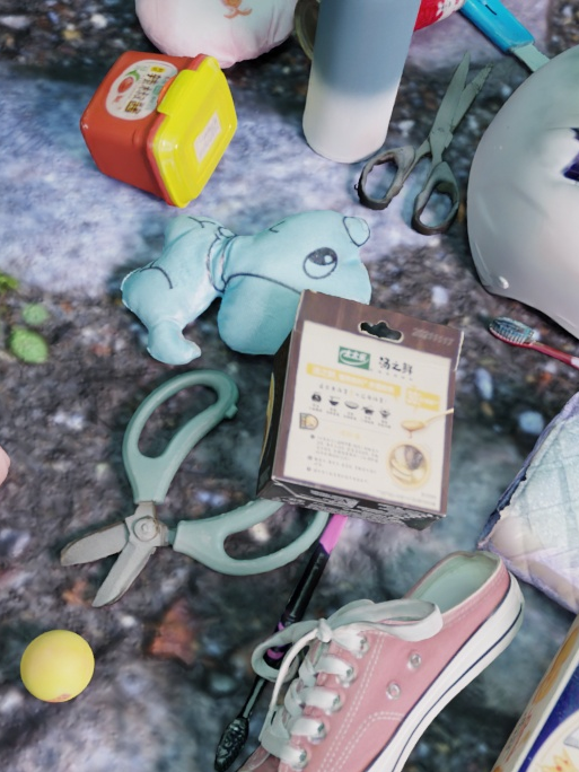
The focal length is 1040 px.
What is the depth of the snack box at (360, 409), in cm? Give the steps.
Edges: (383, 308), (346, 515)
True size across the view ~ 13.2 cm
Size in the image = sqrt((383 - 346)**2 + (515 - 308)**2) = 210 px
Depth = focal length * true size / size in the image = 1040 * 13.2 / 210 = 65.4 cm
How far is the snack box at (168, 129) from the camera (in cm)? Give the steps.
Edges: (202, 54), (131, 185)
True size across the view ~ 10.4 cm
Size in the image = sqrt((202 - 131)**2 + (185 - 54)**2) = 149 px
Depth = focal length * true size / size in the image = 1040 * 10.4 / 149 = 72.6 cm
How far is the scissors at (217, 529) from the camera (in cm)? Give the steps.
Edges: (60, 563), (327, 514)
True size across the view ~ 17.1 cm
Size in the image = sqrt((327 - 60)**2 + (563 - 514)**2) = 271 px
Depth = focal length * true size / size in the image = 1040 * 17.1 / 271 = 65.6 cm
